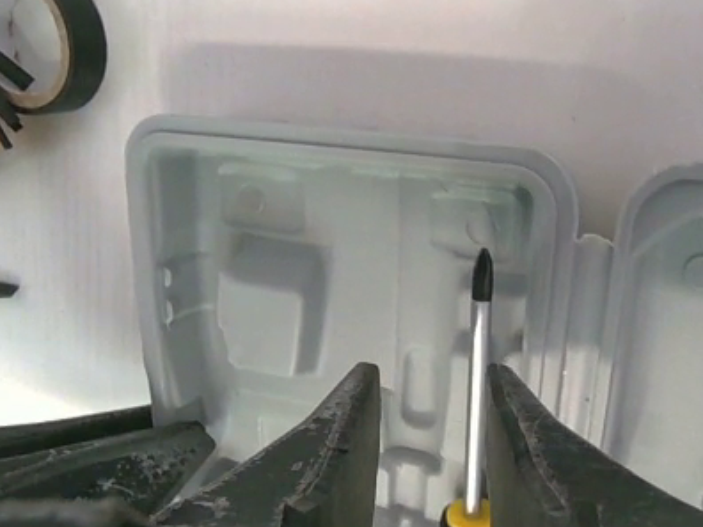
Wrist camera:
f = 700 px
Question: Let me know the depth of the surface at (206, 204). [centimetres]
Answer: 20.4cm

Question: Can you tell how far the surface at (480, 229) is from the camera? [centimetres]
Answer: 17.2cm

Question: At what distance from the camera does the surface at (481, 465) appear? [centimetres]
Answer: 17.9cm

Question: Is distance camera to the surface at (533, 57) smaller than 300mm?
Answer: Yes

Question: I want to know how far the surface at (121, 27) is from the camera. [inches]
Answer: 8.3in

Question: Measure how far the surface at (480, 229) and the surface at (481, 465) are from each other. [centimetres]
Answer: 6.3cm

